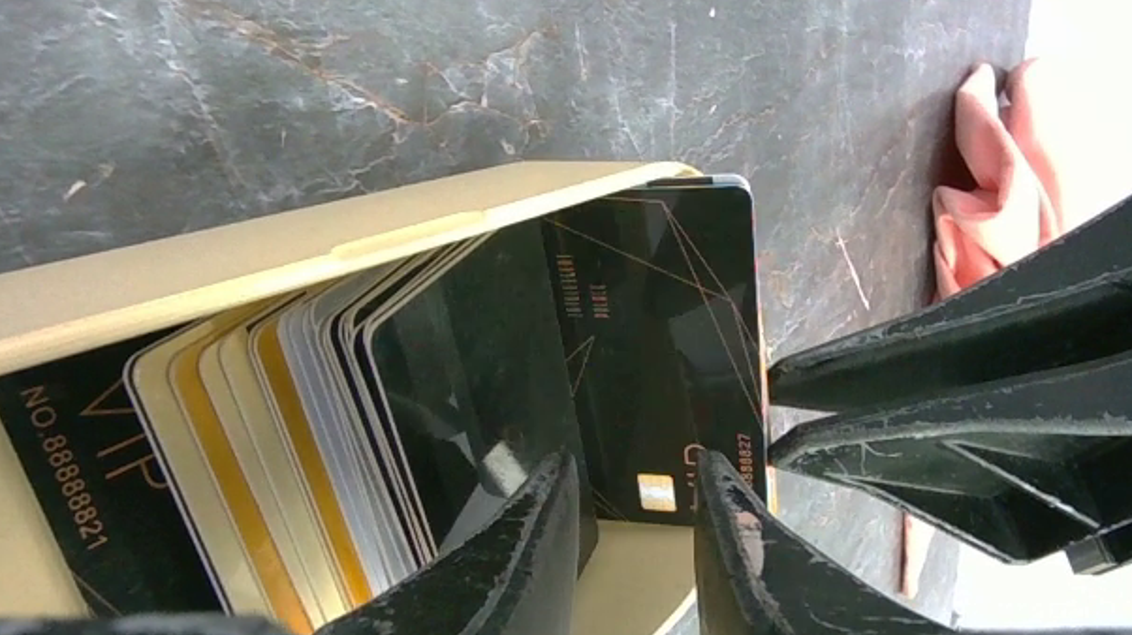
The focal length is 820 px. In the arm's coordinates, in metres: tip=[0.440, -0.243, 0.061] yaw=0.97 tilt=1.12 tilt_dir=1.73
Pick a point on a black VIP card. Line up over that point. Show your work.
Black VIP card: pixel (649, 248)
Spot straight below the gripper: (494, 436)
Offset right in the picture: about 0.026 m
Offset up in the picture: about 0.038 m
Picture right, in the arm's axes = (cos(yaw), sin(yaw)) = (cos(0.97), sin(0.97)) = (0.565, 0.825)
Picture up, in the arm's axes = (-sin(yaw), cos(yaw)) = (-0.825, 0.565)
Move = offset right * picture right + offset up * picture up = 0.026 * (0.565, 0.825) + 0.038 * (-0.825, 0.565) = (-0.017, 0.043) m
Goal = tip + move = (0.440, -0.243) + (-0.017, 0.043) = (0.423, -0.200) m
Length of the move = sqrt((-0.017)^2 + 0.043^2) = 0.046 m
Lined up before moving (within 0.02 m)? 0.046 >= 0.02, so no
